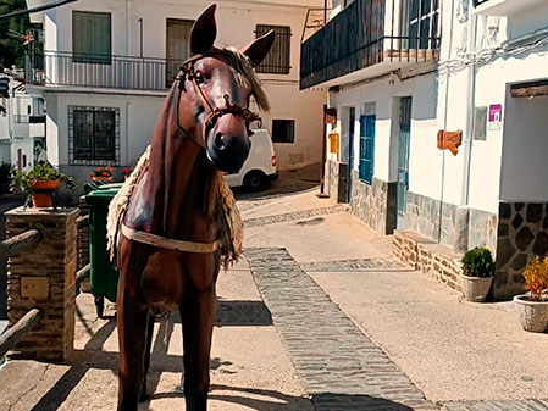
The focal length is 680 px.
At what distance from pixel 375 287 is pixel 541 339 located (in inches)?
109

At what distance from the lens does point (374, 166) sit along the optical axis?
1422cm

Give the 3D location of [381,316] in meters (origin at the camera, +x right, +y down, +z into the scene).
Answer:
(1.20, 1.24, 7.61)

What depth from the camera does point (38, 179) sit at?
5.38 m

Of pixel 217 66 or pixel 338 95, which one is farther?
pixel 338 95

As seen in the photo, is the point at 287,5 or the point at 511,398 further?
the point at 287,5

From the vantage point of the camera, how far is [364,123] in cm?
1523

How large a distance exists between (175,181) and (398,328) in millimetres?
4184

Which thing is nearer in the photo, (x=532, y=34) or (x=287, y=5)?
(x=532, y=34)

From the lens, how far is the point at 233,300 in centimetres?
813

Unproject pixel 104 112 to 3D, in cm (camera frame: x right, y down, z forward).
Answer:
(-554, -303, 2239)

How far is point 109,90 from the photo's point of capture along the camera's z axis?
22.1 meters

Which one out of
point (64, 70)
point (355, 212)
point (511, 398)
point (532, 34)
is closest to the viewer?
point (511, 398)

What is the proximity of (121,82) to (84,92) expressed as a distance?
1.24 metres

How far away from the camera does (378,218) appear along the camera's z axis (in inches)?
532

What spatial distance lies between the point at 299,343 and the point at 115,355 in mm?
1727

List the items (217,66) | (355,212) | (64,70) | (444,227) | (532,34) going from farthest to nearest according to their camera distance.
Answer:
(64,70), (355,212), (444,227), (532,34), (217,66)

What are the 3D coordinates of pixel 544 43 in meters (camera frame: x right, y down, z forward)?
(2.91, -1.75, 7.29)

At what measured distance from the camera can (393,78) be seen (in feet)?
41.1

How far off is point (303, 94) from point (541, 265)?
57.6 feet

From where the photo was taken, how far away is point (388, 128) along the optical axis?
42.6 feet

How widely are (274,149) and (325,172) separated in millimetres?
4237

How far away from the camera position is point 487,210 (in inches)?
341
